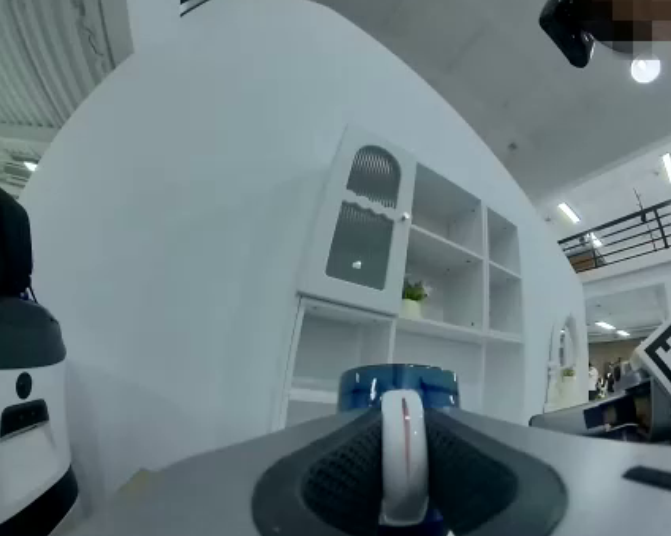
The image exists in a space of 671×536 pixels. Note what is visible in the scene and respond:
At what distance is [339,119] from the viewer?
3.861 ft

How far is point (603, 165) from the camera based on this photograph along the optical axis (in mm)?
3055

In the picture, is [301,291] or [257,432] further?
[257,432]

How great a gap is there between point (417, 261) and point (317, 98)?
1.020 m

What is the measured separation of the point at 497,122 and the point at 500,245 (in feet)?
15.289

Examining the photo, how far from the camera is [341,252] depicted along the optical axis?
0.678m

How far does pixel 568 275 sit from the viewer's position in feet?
5.394

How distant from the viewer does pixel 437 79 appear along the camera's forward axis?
361.7 cm

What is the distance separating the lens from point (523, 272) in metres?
0.957

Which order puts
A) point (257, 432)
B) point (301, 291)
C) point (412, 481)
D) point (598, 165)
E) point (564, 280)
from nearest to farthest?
1. point (412, 481)
2. point (301, 291)
3. point (257, 432)
4. point (564, 280)
5. point (598, 165)

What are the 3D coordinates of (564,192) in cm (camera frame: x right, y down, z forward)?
(516.5, -193.6, 384.5)

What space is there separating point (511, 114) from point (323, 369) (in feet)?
18.506

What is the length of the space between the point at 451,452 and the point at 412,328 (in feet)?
2.727

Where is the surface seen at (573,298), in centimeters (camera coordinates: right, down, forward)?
(226.5, 26.6, 157.0)

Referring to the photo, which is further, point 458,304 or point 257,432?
point 458,304

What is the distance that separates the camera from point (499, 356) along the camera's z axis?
93.2cm

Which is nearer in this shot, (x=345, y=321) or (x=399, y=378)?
(x=399, y=378)

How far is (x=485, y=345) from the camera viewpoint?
1.025 metres

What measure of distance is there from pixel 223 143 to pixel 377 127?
80.6cm

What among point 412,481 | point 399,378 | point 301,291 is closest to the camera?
point 412,481

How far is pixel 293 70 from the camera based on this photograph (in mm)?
1201

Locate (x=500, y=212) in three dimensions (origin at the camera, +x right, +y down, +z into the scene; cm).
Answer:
(82.1, -30.0, 101.0)

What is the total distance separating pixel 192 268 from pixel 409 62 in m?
4.985
